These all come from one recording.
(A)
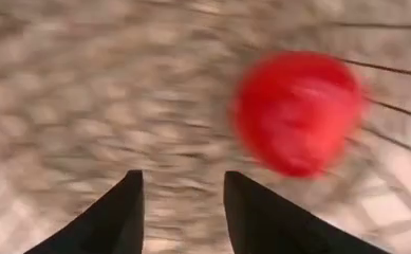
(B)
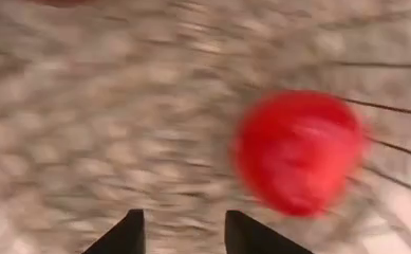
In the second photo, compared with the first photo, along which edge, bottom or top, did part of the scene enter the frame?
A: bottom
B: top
B
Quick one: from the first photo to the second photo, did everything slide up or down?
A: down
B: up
A
